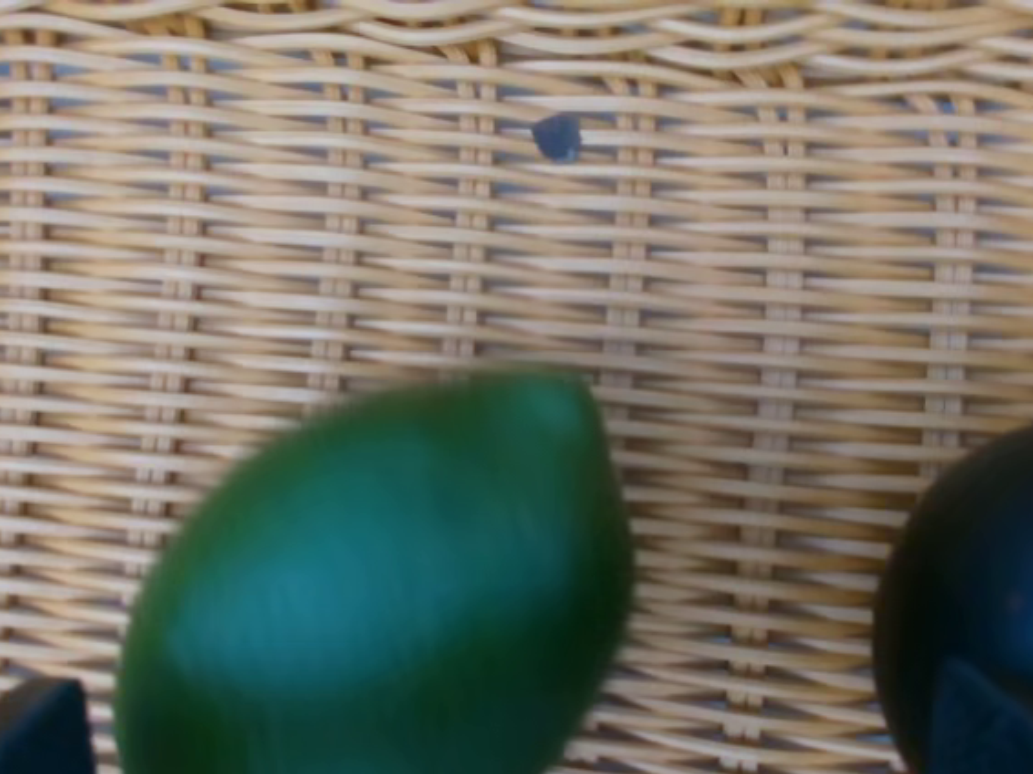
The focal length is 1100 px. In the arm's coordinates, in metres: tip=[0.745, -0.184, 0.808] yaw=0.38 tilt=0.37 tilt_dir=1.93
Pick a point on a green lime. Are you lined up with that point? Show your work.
Green lime: pixel (376, 621)
Spot straight below the gripper: (513, 703)
Offset right in the image ≈ -0.016 m
Offset up in the image ≈ 0.011 m
Image right, in the arm's axes = (cos(yaw), sin(yaw)) = (cos(0.38), sin(0.38)) = (0.929, 0.371)
Image up, in the arm's axes = (-sin(yaw), cos(yaw)) = (-0.371, 0.929)
Move = offset right × image right + offset up × image up = -0.016 × (0.929, 0.371) + 0.011 × (-0.371, 0.929) = (-0.019, 0.004) m
Goal = tip + move = (0.745, -0.184) + (-0.019, 0.004) = (0.726, -0.180) m
Distance to move = √((-0.019)² + 0.004²) = 0.019 m
Lined up (within 0.02 m)? 0.019 < 0.02, so yes
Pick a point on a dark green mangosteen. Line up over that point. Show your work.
Dark green mangosteen: pixel (973, 603)
Spot straight below the gripper: (513, 703)
Offset right in the image ≈ 0.054 m
Offset up in the image ≈ 0.012 m
Image right, in the arm's axes = (cos(yaw), sin(yaw)) = (cos(0.38), sin(0.38)) = (0.929, 0.371)
Image up, in the arm's axes = (-sin(yaw), cos(yaw)) = (-0.371, 0.929)
Move = offset right × image right + offset up × image up = 0.054 × (0.929, 0.371) + 0.012 × (-0.371, 0.929) = (0.046, 0.031) m
Goal = tip + move = (0.745, -0.184) + (0.046, 0.031) = (0.791, -0.153) m
Distance to move = √(0.046² + 0.031²) = 0.055 m
Lined up before the move (within 0.02 m)? 0.055 ≥ 0.02, so no
